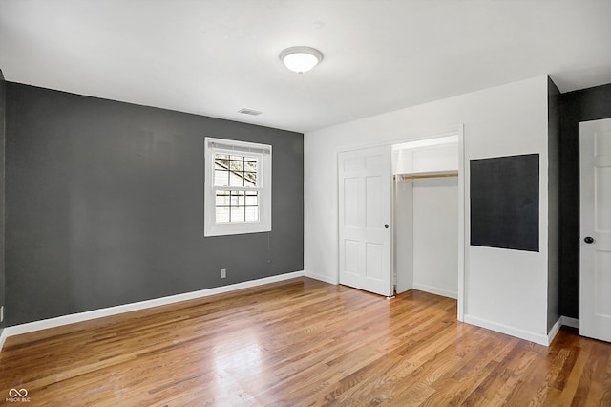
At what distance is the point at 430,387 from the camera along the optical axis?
237 cm

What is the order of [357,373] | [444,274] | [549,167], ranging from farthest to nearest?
1. [444,274]
2. [549,167]
3. [357,373]

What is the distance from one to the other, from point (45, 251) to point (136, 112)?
189cm

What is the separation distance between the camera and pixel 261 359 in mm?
2773

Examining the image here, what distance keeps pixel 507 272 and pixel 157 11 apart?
3800 mm

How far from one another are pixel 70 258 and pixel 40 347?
0.95 meters

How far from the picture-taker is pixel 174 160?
14.3 ft

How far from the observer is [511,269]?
3.30 m

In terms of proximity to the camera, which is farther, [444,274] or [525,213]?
[444,274]

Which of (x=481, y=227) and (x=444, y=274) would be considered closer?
(x=481, y=227)

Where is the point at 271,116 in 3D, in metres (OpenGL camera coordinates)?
(-0.49, 1.25, -4.64)

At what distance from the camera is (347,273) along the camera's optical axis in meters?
5.15

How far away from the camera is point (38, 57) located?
2719 millimetres

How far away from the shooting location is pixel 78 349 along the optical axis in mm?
2971

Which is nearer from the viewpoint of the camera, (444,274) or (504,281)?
(504,281)

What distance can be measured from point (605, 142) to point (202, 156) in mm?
4627

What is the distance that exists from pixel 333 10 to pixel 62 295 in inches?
154

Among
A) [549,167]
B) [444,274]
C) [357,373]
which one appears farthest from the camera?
[444,274]

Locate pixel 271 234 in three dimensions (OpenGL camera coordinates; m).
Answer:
(-0.56, -0.51, -5.38)

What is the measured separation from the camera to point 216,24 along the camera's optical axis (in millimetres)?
2219

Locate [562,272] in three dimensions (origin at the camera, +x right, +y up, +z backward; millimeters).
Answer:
(2857, -769, -3600)

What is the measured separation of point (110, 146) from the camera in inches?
152

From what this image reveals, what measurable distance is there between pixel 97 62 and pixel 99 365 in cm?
257
